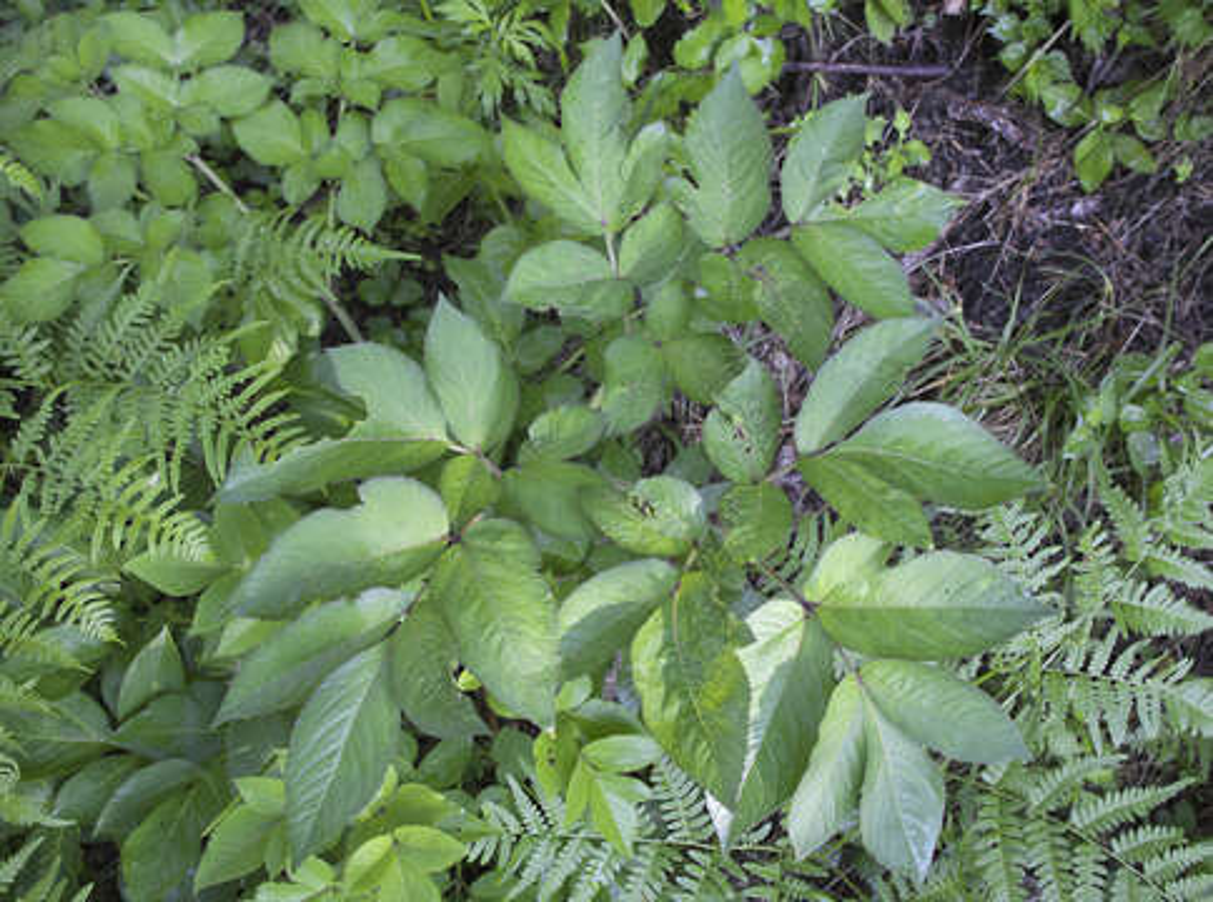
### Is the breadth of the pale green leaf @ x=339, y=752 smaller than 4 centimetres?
nope

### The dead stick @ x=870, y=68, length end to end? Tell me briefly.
around 16.4 centimetres

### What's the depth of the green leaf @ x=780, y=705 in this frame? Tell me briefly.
Estimated at 50.4 centimetres.

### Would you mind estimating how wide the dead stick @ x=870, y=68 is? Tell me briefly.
Looks like 0.7 centimetres.

